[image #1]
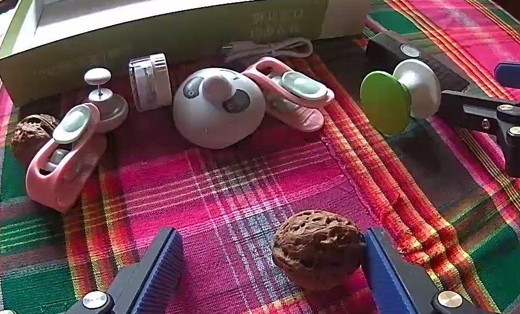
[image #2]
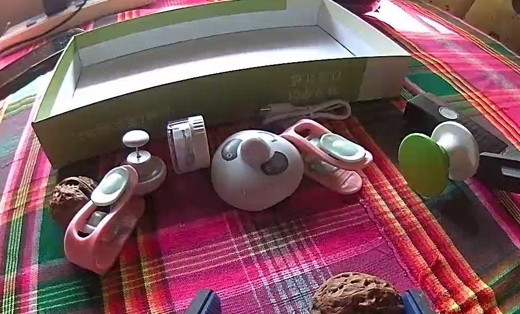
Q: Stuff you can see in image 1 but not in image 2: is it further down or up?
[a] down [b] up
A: [a] down
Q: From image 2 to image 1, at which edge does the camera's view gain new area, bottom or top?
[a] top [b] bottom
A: [b] bottom
